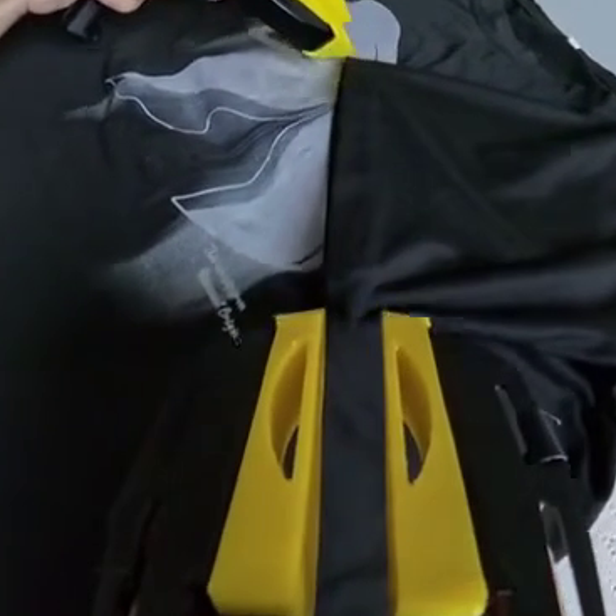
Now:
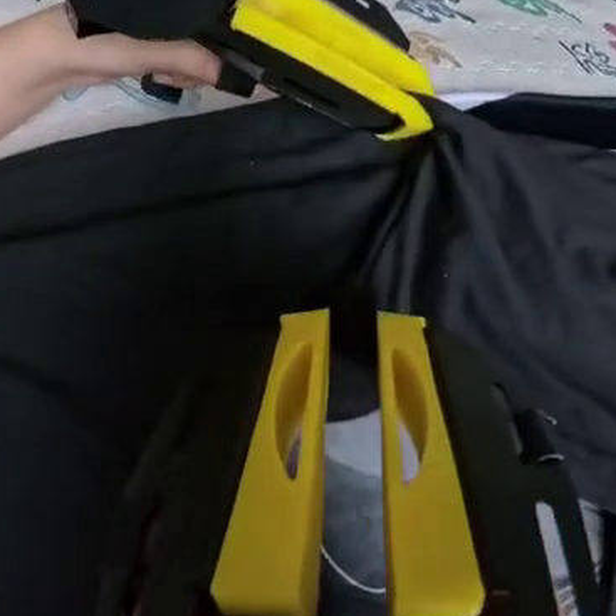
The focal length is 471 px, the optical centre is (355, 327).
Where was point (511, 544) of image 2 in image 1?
on the gripper
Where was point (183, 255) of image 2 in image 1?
[75, 38]
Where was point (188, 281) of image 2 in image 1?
[79, 46]
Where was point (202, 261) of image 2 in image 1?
[86, 38]
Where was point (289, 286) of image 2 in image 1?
[137, 34]
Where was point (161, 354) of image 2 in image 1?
[66, 75]
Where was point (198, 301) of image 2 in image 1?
[86, 52]
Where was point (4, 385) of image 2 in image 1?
out of view
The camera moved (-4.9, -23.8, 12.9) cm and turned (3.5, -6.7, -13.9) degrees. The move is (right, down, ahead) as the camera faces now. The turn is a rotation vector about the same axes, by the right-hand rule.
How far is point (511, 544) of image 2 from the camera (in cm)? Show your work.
In image 1: it moves with the camera, so can't triangulate
Depth by eye ≈ 6.6 cm
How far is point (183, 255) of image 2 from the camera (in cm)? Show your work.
In image 1: (75, 38)
Lens distortion: too large to triangulate
Depth by eye ≈ 23.2 cm
